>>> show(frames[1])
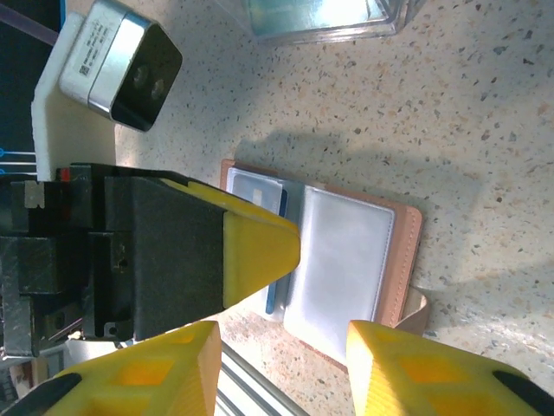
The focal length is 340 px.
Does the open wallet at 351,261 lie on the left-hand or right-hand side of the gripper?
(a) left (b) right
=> (b)
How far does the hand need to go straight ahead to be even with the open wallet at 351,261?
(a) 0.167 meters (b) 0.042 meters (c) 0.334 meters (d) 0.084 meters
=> (d)
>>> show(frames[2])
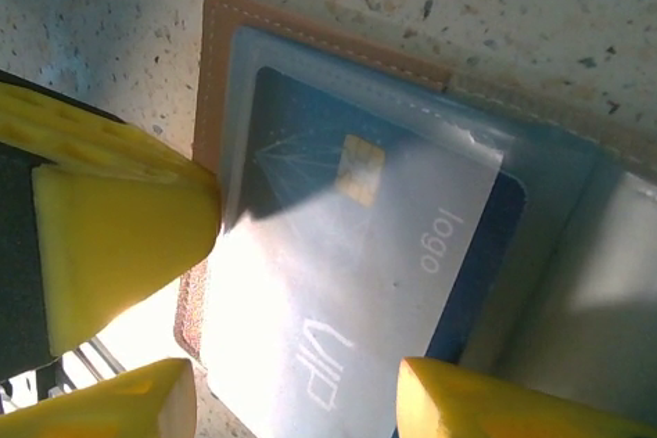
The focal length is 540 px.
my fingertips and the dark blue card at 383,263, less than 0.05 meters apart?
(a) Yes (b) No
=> (a)
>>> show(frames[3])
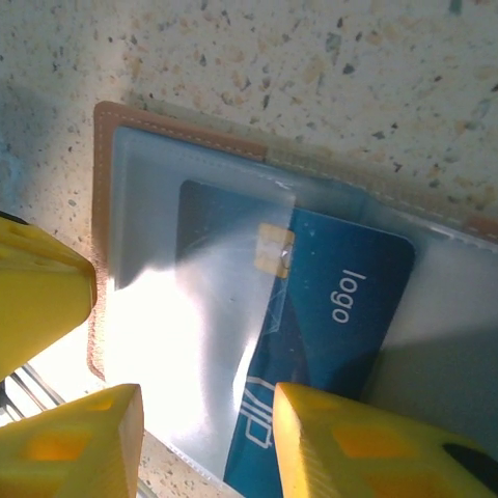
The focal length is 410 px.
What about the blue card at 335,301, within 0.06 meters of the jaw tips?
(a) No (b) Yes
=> (b)
